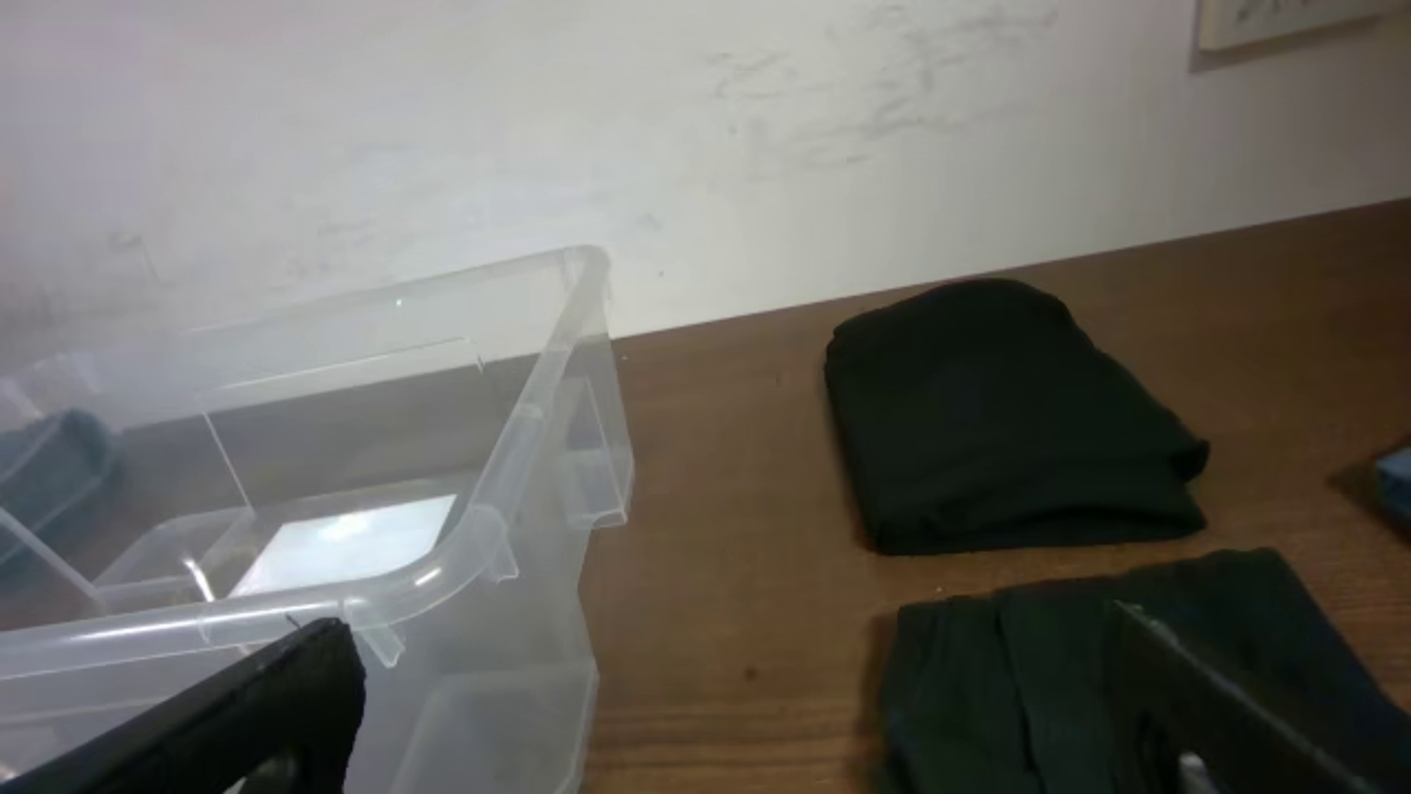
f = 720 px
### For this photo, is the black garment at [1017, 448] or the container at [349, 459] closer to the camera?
The black garment.

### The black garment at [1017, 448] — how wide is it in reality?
6.2 in.

